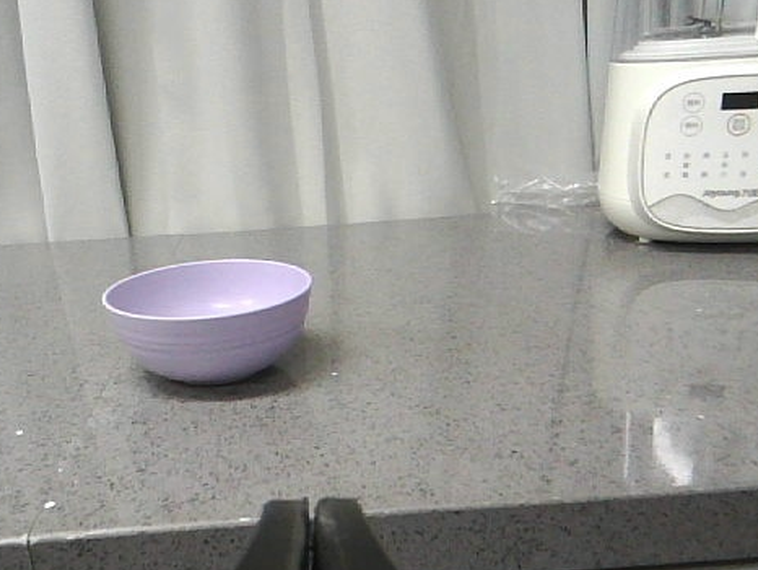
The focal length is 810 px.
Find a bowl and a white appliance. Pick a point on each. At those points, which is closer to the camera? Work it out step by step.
Bowl: pixel (200, 321), depth ≈ 46.1 cm
White appliance: pixel (716, 153), depth ≈ 70.2 cm
Comparison: 46.1 < 70.2
Closer to the camera: bowl
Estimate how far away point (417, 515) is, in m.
0.37
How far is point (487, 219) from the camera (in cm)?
94.0
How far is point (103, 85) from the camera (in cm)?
90.3
